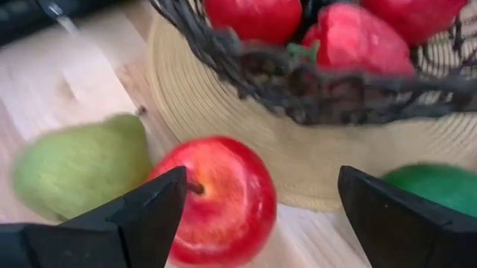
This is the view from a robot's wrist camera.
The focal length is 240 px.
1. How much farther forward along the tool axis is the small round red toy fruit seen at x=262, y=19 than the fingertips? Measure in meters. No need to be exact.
Estimated 0.11 m.
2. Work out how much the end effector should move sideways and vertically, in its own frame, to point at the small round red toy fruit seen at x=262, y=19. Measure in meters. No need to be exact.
Move 0.01 m right and 0.07 m up.
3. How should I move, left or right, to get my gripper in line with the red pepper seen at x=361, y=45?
Easy: right.
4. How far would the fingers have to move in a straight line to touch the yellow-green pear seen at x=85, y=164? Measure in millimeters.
It's 98 mm.
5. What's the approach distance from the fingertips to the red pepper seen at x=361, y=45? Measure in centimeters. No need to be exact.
I'd say 7 cm.
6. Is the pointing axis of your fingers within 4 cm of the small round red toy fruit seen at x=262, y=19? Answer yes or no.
No.
